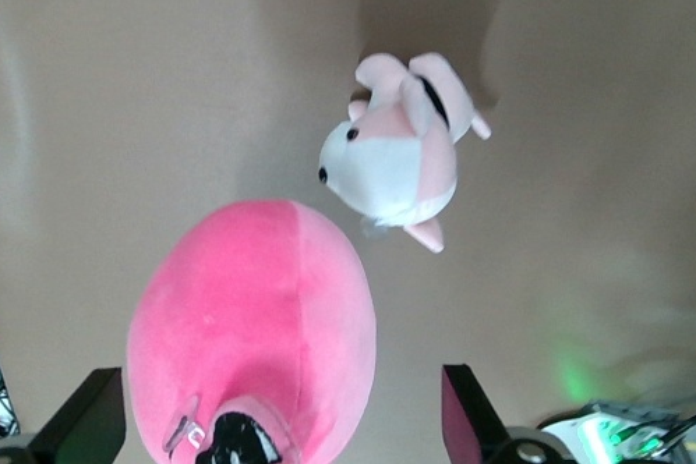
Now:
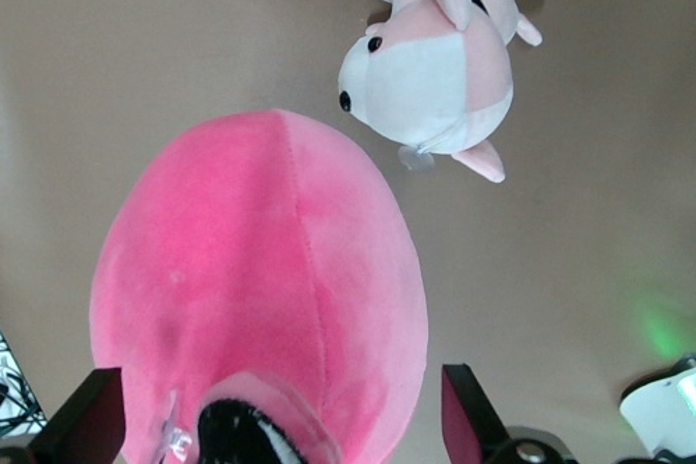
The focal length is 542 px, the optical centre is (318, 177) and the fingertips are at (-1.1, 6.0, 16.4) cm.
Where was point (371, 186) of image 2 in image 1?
[350, 271]
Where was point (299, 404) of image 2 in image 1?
[280, 421]
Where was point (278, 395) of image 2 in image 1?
[268, 414]
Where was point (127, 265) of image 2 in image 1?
[173, 303]
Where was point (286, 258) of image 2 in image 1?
[285, 320]
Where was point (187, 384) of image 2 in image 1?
[204, 394]
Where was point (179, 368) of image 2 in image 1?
[200, 382]
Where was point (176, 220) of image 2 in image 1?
[213, 279]
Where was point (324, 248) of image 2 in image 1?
[311, 317]
